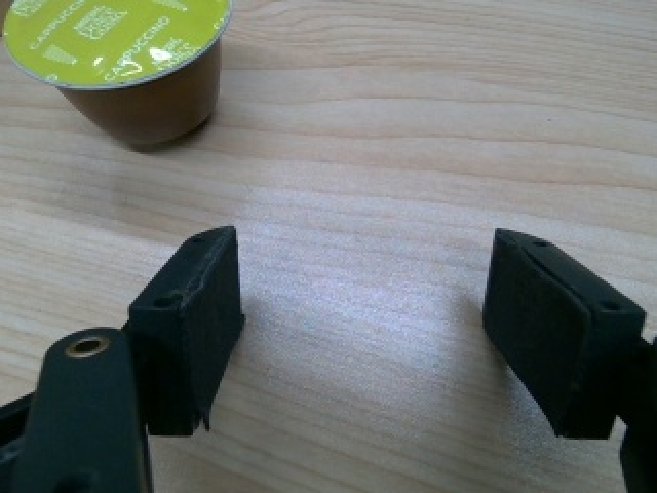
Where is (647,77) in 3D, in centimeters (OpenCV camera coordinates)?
(10.7, -5.7, 14.8)

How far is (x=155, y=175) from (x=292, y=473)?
0.087 meters

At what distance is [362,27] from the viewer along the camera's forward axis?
16.0 centimetres

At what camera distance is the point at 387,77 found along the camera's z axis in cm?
14.7

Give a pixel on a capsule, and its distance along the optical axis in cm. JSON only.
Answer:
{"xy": [124, 52], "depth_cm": 9.8}

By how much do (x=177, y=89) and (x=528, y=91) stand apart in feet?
0.357

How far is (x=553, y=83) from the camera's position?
0.480 ft

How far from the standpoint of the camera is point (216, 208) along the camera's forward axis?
122 mm

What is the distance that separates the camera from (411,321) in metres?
0.106

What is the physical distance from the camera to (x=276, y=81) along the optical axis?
0.479 ft

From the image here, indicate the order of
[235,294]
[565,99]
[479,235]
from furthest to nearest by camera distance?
[565,99], [479,235], [235,294]

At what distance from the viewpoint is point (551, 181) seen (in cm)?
12.7

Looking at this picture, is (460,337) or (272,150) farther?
(272,150)

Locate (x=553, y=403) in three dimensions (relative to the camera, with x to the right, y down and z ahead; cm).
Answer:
(3.5, 2.4, 6.8)

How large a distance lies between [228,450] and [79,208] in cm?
7.7

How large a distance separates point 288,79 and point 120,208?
67 millimetres

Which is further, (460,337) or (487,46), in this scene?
(487,46)

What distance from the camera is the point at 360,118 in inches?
5.44
